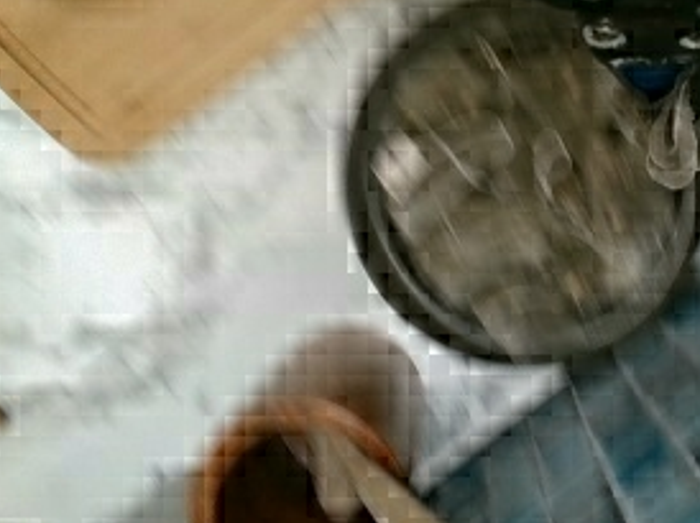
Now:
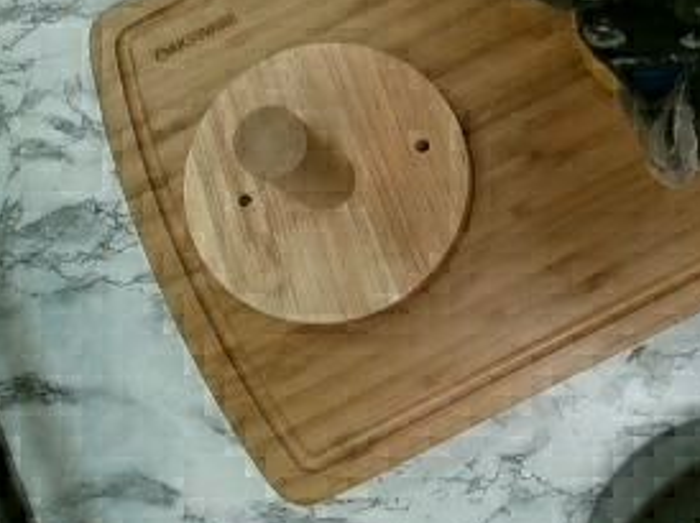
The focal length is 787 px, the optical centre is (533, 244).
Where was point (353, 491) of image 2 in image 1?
[160, 154]
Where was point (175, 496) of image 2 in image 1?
out of view
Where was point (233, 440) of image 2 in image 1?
[32, 125]
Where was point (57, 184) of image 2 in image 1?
out of view
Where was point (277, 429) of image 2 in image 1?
[69, 103]
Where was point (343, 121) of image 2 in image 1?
out of view
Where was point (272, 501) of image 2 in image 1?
[84, 175]
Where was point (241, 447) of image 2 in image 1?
[42, 131]
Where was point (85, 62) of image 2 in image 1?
out of view
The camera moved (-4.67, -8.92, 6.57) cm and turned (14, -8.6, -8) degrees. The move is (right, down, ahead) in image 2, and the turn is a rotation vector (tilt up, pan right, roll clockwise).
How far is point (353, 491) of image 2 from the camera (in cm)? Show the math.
In image 1: (160, 154)
Lens distortion: small
With the camera's turn undone = (160, 154) rotated by (-14, 8.6, 8) degrees = (299, 306)
Disparity in y = 306 - 491 = -185 px
Pixels from centre = 306 - 244 = 62 px
Depth = (focal length * move down - pixels from centre * move ahead) / disparity = (787 * (-8.92) - 62 * 6.57) / (-185) = (-7020.04 - 407.34) / (-185) = -7427.38 / (-185) = 40.1 cm
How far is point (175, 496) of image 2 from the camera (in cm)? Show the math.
In image 1: out of view, so can't triangulate
Depth by eye ~ 41.3 cm
